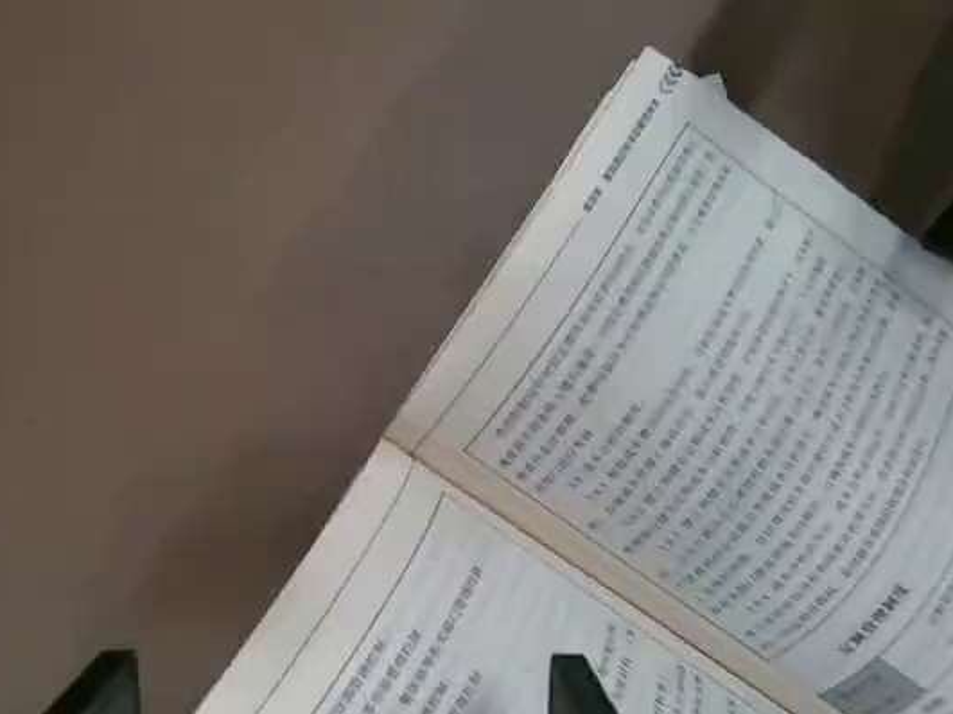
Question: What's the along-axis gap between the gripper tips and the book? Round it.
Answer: Approx. 6 centimetres.

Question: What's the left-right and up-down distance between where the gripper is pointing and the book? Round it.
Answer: Right: 9 centimetres / up: 4 centimetres.

